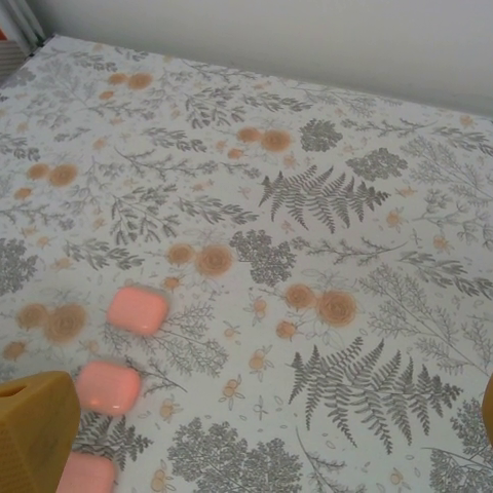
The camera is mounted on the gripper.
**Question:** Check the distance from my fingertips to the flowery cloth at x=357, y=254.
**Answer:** 368 mm

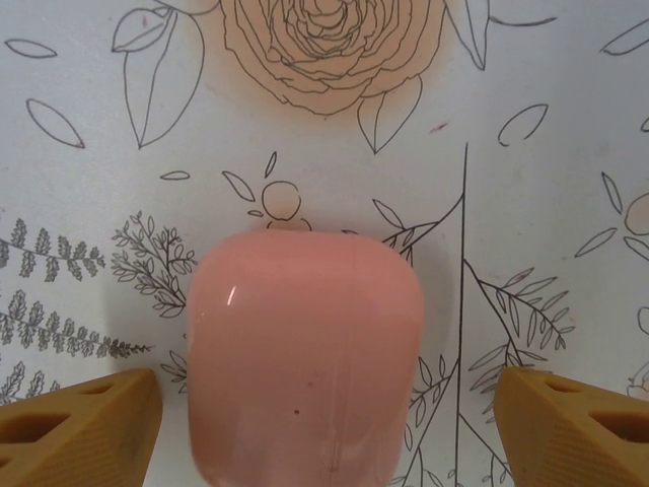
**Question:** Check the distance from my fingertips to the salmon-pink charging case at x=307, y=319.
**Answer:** 33 mm

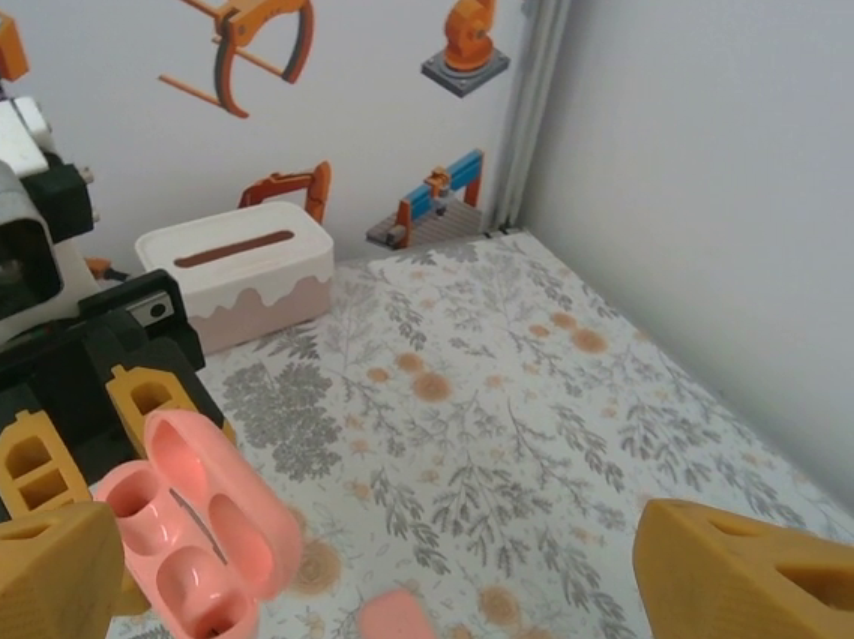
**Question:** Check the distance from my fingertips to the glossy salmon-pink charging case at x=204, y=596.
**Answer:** 79 mm

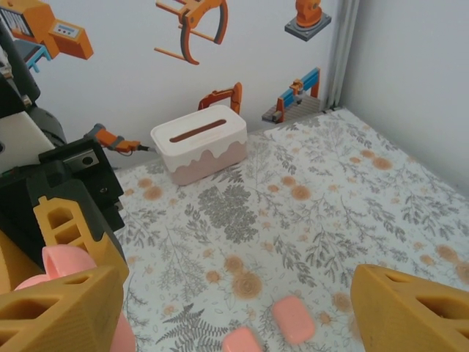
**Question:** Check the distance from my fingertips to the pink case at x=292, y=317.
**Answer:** 345 mm

